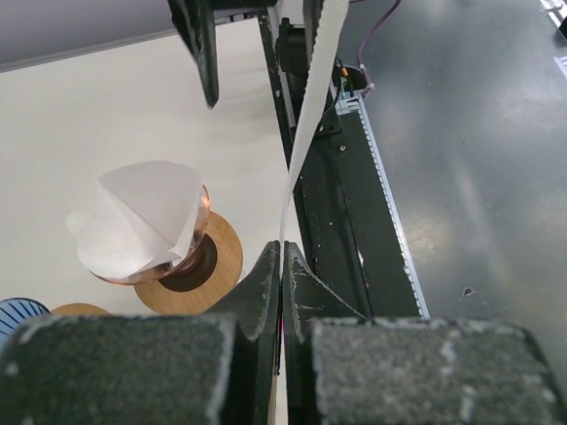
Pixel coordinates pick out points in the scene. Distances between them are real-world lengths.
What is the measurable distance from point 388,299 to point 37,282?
513 millimetres

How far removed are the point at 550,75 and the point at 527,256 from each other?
0.334m

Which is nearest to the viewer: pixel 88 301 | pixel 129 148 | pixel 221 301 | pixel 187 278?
pixel 221 301

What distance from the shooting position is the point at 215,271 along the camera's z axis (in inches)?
15.52

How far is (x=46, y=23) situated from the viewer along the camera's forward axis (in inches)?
31.21

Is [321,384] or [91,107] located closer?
[321,384]

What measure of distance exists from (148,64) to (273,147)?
1.093 feet

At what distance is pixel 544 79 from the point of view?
620mm

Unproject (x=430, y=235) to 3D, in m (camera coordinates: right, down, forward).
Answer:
(0.205, 0.033, 0.529)

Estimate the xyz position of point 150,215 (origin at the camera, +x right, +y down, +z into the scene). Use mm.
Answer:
(-125, 3, 356)

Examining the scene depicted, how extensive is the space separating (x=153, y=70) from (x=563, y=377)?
2.638 feet

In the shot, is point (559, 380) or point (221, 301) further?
point (559, 380)

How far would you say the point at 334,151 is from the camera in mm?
605

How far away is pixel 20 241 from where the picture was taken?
1.984 ft

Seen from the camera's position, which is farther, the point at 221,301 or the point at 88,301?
the point at 88,301

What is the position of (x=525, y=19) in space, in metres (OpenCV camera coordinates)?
(0.443, -0.352, 0.679)

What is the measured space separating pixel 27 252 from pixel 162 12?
1.820ft

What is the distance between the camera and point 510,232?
0.518 metres

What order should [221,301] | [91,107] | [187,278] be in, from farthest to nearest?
[91,107]
[187,278]
[221,301]

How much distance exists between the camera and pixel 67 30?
811mm

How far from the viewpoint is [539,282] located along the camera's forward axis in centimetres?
48.6

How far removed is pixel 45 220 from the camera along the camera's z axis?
0.617 metres

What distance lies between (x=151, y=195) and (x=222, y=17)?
59.2cm
